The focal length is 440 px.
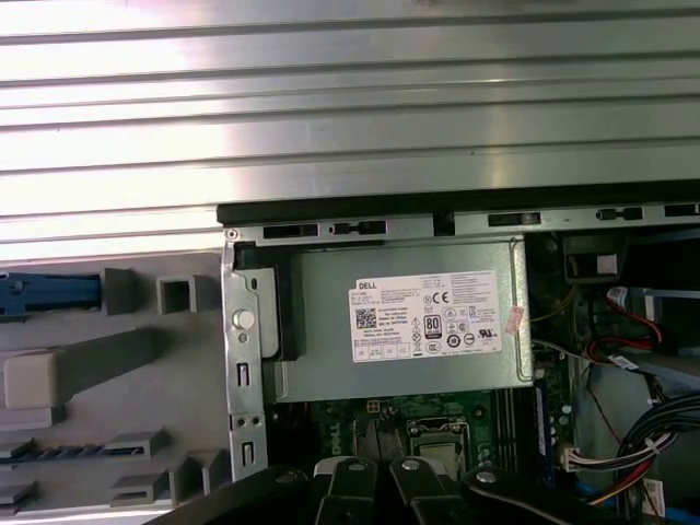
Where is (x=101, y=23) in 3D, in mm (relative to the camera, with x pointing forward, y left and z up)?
(382, 221, 218)

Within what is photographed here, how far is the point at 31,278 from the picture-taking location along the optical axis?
26.3cm

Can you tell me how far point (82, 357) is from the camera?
263 millimetres

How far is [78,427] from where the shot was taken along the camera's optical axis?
36.4cm

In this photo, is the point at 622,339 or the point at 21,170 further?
the point at 21,170

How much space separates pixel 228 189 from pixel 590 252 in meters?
0.286

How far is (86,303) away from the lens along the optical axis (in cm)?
32.1

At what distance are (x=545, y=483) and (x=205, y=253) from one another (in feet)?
1.107

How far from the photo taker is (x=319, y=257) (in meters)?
0.223

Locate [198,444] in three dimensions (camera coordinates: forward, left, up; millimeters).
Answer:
(367, 128, -150)

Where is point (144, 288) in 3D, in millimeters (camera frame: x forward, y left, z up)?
(371, 175, -17)

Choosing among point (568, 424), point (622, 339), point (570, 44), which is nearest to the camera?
point (622, 339)

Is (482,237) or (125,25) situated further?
(125,25)

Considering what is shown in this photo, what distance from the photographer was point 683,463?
36.4cm

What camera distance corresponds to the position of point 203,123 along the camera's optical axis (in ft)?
1.254

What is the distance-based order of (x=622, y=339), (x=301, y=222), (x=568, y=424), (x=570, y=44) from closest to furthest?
(x=301, y=222)
(x=622, y=339)
(x=568, y=424)
(x=570, y=44)

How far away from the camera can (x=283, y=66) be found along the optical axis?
0.385 metres

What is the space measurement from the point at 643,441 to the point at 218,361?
33.7cm

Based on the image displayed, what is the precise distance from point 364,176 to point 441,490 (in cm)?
31.3

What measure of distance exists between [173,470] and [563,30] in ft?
1.651

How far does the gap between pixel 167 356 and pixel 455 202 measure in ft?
0.922

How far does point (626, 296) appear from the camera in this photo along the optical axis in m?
0.306

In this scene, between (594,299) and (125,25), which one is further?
(125,25)
